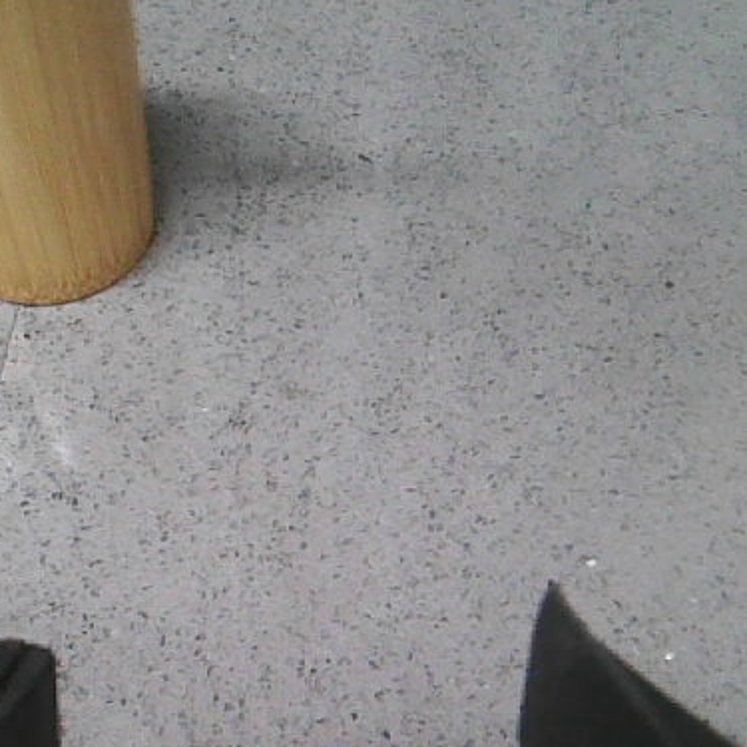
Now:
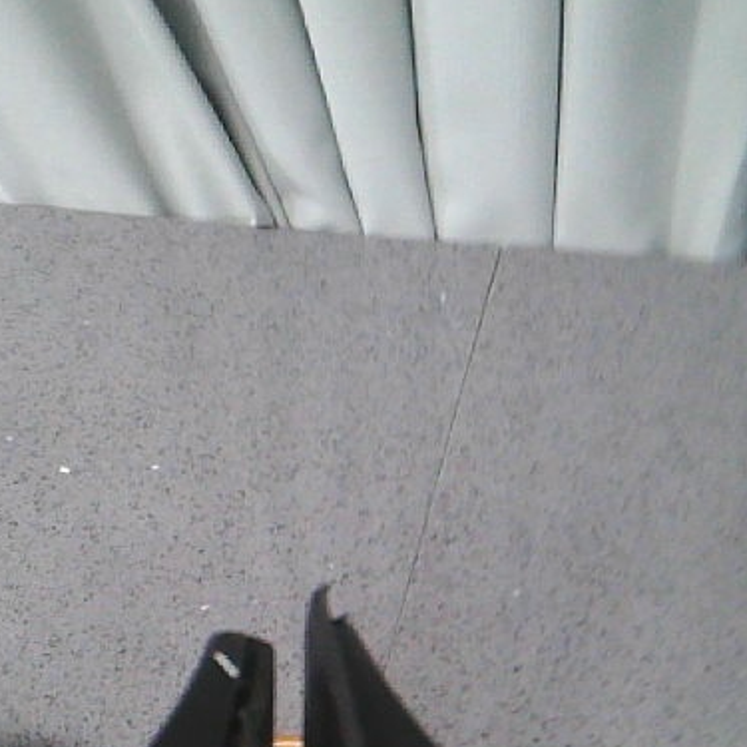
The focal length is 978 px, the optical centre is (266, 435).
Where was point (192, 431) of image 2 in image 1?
out of view
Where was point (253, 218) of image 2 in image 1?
out of view
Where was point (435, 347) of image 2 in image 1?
out of view
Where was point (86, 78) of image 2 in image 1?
out of view
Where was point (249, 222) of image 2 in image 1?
out of view
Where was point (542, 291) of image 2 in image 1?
out of view
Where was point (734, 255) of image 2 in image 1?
out of view
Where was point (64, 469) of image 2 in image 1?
out of view
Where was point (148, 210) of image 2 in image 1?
out of view
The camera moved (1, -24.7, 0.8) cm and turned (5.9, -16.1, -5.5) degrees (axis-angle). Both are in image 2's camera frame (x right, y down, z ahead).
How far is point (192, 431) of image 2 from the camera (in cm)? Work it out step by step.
Same point in image 1: out of view, so can't triangulate
Estimated depth ≈ 55.7 cm
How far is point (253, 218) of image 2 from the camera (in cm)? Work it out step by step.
Same point in image 1: out of view, so can't triangulate
Estimated depth ≈ 64.5 cm
